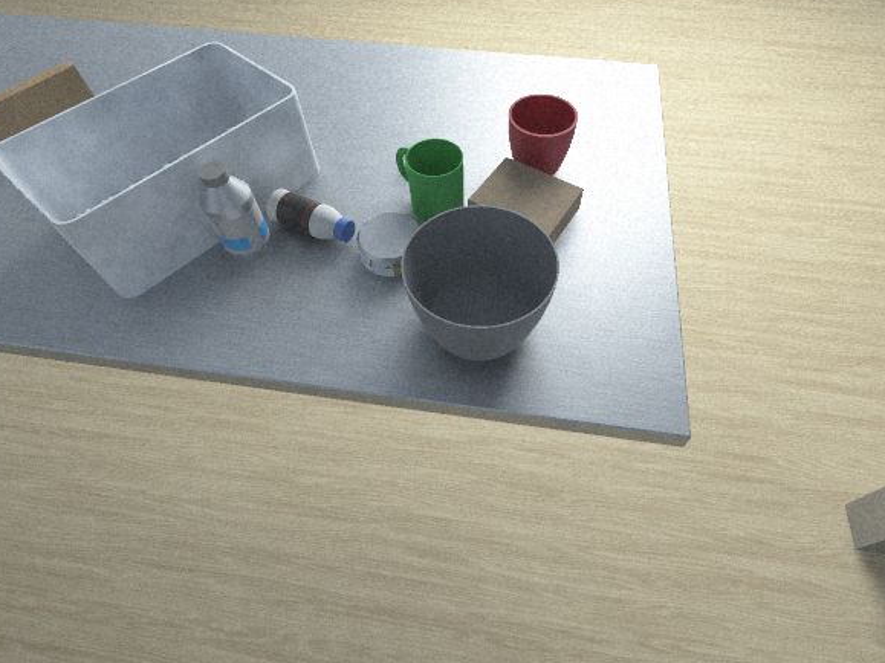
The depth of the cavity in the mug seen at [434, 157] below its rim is 3.1 inches.
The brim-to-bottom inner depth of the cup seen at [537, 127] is 3.1 inches.
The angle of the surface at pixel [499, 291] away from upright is 90°.
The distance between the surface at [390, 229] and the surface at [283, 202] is 5.8 inches.
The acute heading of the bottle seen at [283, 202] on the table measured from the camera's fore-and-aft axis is 58°.
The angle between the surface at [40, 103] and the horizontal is 90°.
